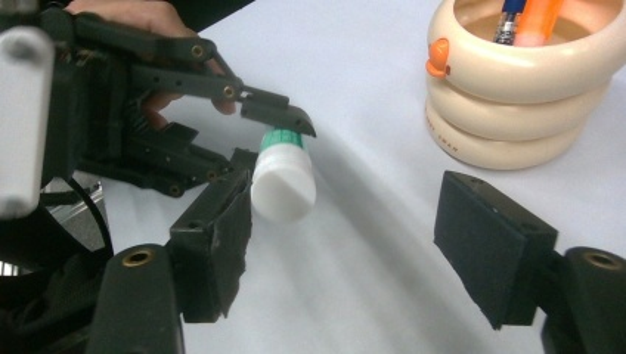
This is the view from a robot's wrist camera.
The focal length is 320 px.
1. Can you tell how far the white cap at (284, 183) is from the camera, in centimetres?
15.4 centimetres
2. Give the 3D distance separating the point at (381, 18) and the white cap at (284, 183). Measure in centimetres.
29.1 centimetres
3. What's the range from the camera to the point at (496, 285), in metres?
0.074 metres
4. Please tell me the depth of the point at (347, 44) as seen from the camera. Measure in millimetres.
351 millimetres
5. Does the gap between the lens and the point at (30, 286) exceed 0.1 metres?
yes
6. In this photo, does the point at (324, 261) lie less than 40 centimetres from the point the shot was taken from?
yes
